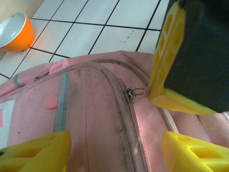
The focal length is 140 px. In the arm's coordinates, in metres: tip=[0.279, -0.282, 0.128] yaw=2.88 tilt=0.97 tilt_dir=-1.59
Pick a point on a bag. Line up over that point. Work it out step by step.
Bag: pixel (90, 118)
Going straight down, the gripper lands at: (144, 148)
Offset right in the picture ≈ -0.023 m
Offset up in the picture ≈ 0.016 m
Picture right, in the arm's axes = (cos(yaw), sin(yaw)) = (cos(2.88), sin(2.88)) = (-0.966, 0.259)
Picture up, in the arm's axes = (-sin(yaw), cos(yaw)) = (-0.259, -0.966)
Move = offset right · picture right + offset up · picture up = -0.023 · (-0.966, 0.259) + 0.016 · (-0.259, -0.966) = (0.018, -0.021) m
New position = tip + move = (0.279, -0.282) + (0.018, -0.021) = (0.297, -0.303) m
Length of the move = √(0.018² + (-0.021)²) = 0.028 m
Lined up before the move (within 0.02 m)? 0.028 ≥ 0.02, so no
